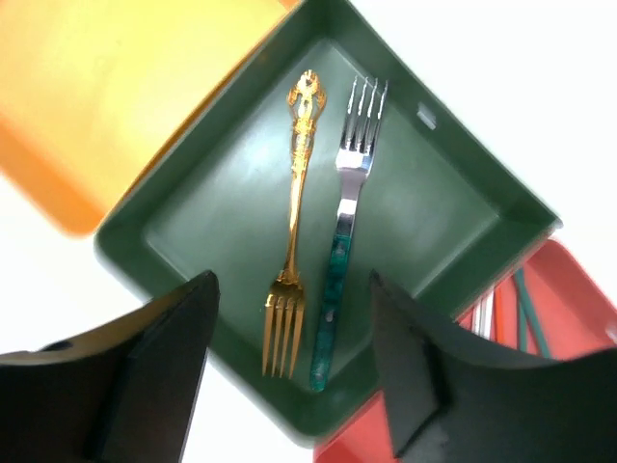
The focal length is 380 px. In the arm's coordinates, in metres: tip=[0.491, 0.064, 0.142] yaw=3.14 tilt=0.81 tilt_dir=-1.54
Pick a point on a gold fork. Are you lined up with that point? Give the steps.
Gold fork: at (285, 296)
Spot straight below the gripper: (307, 246)
Offset right in the image: about -0.015 m
Offset up in the image: about -0.036 m
Image right, in the arm's axes = (cos(yaw), sin(yaw)) = (cos(3.14), sin(3.14)) = (-1.000, 0.002)
Image up, in the arm's axes = (-sin(yaw), cos(yaw)) = (-0.002, -1.000)
Move = offset right * image right + offset up * image up = -0.015 * (-1.000, 0.002) + (-0.036) * (-0.002, -1.000) = (0.015, 0.036) m
New position = tip + move = (0.491, 0.064) + (0.015, 0.036) = (0.506, 0.100) m
Length of the move = sqrt(0.015^2 + 0.036^2) = 0.039 m
Lined up (within 0.02 m)? 0.039 >= 0.02, so no
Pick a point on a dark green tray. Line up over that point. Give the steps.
Dark green tray: at (446, 219)
Spot straight below the gripper: (307, 246)
Offset right in the image: about 0.101 m
Offset up in the image: about 0.021 m
Image right, in the arm's axes = (cos(yaw), sin(yaw)) = (cos(3.14), sin(3.14)) = (-1.000, 0.002)
Image up, in the arm's axes = (-sin(yaw), cos(yaw)) = (-0.002, -1.000)
Move = offset right * image right + offset up * image up = 0.101 * (-1.000, 0.002) + 0.021 * (-0.002, -1.000) = (-0.101, -0.021) m
New position = tip + move = (0.491, 0.064) + (-0.101, -0.021) = (0.390, 0.043) m
Length of the move = sqrt((-0.101)^2 + (-0.021)^2) = 0.103 m
Lined up to begin with (within 0.02 m)? 0.103 >= 0.02, so no
